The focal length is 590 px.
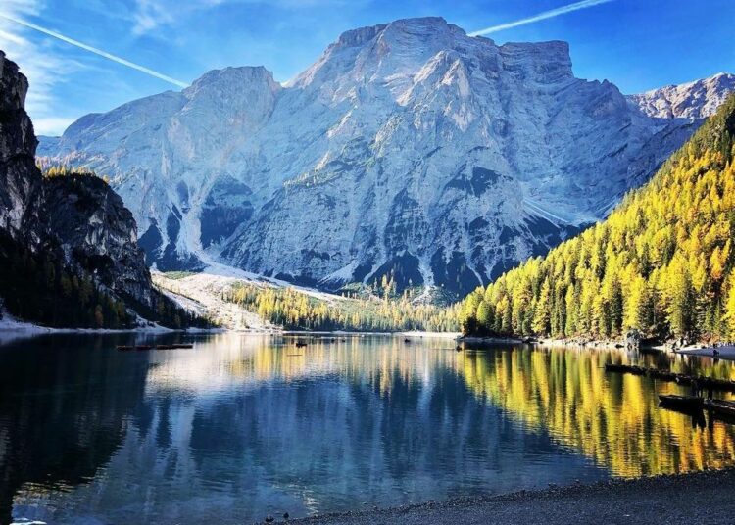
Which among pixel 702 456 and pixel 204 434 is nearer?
pixel 702 456

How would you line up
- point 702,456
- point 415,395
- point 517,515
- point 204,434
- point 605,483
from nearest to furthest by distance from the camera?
point 517,515, point 605,483, point 702,456, point 204,434, point 415,395

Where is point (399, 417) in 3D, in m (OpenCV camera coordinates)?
(3.28, 15.98, 60.62)

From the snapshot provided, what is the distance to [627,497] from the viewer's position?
30719 millimetres

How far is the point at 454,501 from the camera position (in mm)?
32438

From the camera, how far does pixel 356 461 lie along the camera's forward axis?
139 feet

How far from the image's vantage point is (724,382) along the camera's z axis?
2899 inches

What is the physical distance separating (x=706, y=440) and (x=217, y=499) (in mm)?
38642

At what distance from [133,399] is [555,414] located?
46.9m

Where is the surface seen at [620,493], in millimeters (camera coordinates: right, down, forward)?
(13659, 12444, 31781)

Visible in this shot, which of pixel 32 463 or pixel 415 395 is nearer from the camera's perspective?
pixel 32 463

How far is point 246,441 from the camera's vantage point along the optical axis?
1903 inches

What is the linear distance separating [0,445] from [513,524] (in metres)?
36.6

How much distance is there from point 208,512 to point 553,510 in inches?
694

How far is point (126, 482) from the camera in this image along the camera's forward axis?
3597cm

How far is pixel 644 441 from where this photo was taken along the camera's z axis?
46.8 meters

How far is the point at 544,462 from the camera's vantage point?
4134 cm

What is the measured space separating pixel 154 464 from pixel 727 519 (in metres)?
33.8

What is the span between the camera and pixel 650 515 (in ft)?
86.9

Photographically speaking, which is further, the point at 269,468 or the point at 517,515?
the point at 269,468

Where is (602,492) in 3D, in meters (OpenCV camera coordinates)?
(12.85, 12.59, 32.28)

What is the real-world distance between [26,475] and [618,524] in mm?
33062

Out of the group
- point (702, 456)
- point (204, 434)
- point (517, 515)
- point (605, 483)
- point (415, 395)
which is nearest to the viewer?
point (517, 515)
